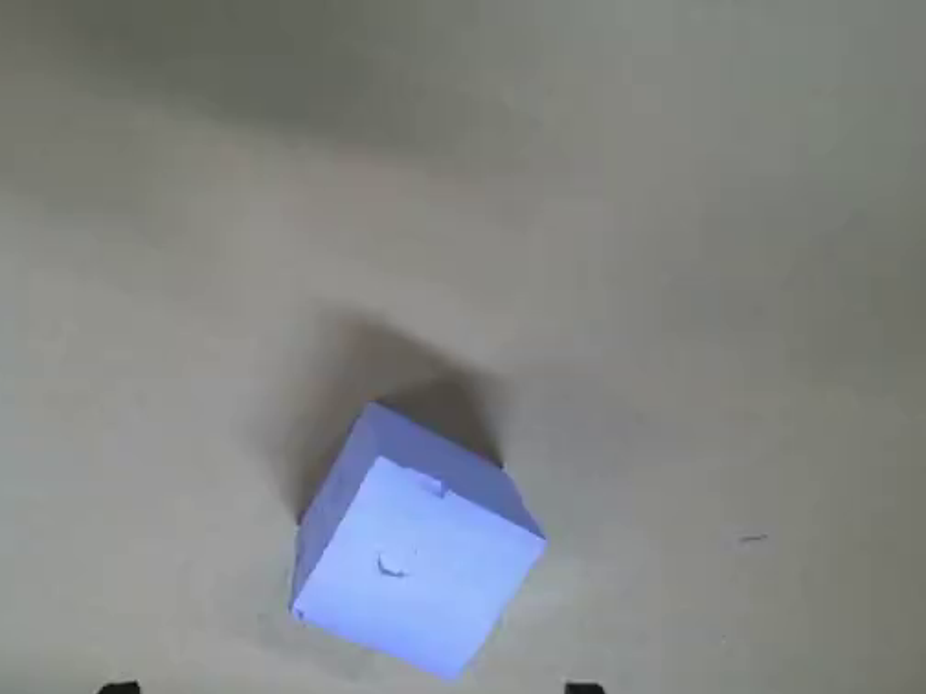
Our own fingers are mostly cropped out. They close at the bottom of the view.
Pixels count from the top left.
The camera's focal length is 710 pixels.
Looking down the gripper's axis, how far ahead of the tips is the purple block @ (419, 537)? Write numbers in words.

Sixty-one millimetres

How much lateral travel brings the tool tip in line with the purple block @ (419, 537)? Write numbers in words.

Right by fourteen millimetres

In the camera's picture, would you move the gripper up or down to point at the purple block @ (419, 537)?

Up

